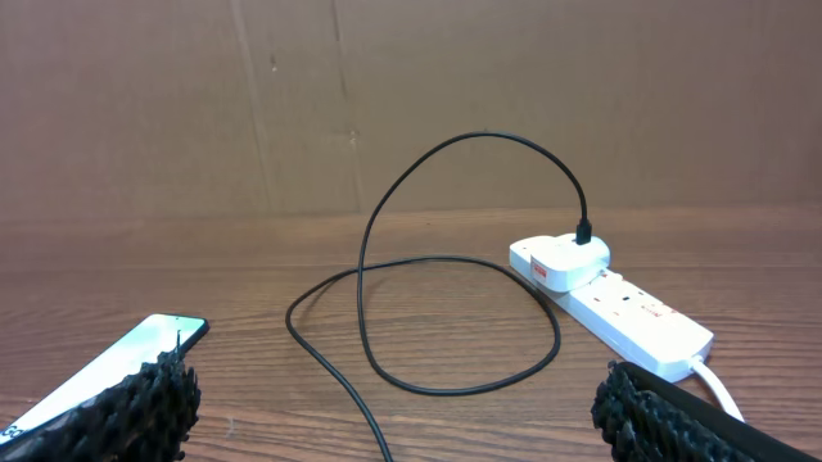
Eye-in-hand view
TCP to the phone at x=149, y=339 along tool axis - 246 millimeters
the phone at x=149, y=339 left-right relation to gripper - left
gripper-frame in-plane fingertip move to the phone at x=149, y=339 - left: 251 millimeters and down: 192 millimeters
